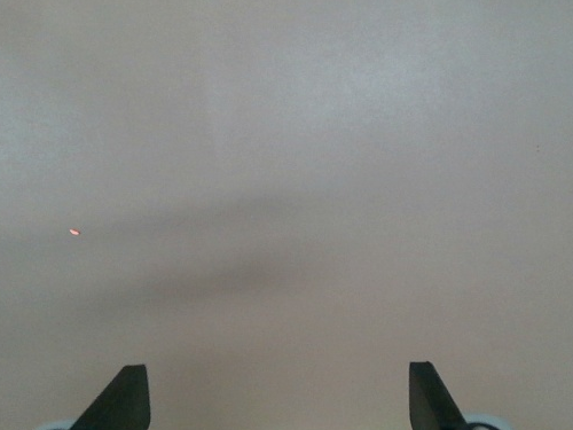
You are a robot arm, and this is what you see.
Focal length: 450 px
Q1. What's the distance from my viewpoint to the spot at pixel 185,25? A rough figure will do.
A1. 24 inches.

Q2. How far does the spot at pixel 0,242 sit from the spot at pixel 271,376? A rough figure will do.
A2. 18 inches.

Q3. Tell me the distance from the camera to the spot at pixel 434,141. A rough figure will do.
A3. 25 inches.

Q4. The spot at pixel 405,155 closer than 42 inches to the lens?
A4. Yes.

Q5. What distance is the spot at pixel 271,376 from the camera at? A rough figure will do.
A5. 28 inches.

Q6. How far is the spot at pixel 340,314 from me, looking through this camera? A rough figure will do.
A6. 27 inches.

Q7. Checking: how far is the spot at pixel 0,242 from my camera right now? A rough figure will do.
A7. 27 inches.

